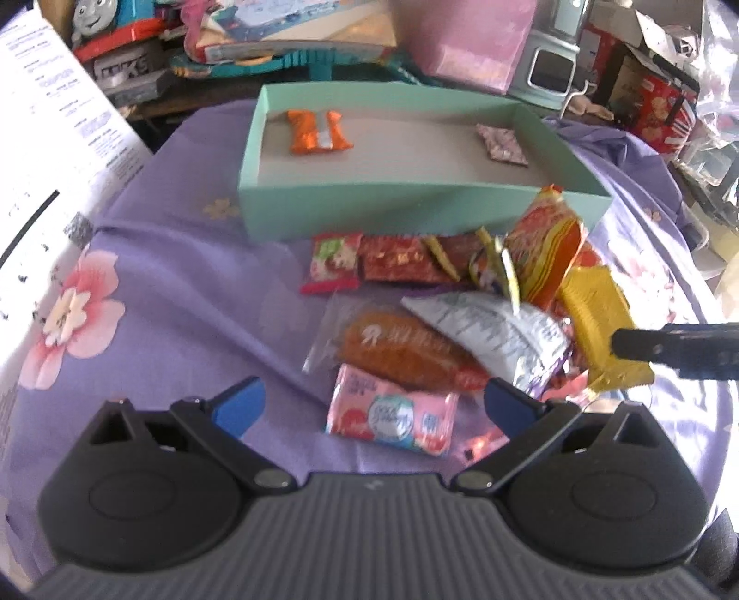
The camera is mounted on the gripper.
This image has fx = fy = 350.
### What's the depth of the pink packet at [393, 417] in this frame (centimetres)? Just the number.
19.3

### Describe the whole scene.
A pile of colorful wrapped snacks lies on a purple floral cloth, in front of a pale green open box holding two small packets. Dark gripper fingers with blue parts reach in from the bottom. Behind the box is a cluttered area with books, a toy train with a face and other items.

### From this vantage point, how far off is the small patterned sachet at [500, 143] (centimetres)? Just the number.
42.4

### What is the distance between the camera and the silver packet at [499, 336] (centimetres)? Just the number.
19.4

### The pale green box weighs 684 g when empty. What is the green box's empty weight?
The pale green box weighs 684 g when empty.

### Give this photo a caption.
Gripper facing snack packets and a green box

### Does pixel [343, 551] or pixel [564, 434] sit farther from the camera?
pixel [564, 434]

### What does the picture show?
A robotic gripper is in front of assorted snack packets and a pale green box on a purple floral cloth.

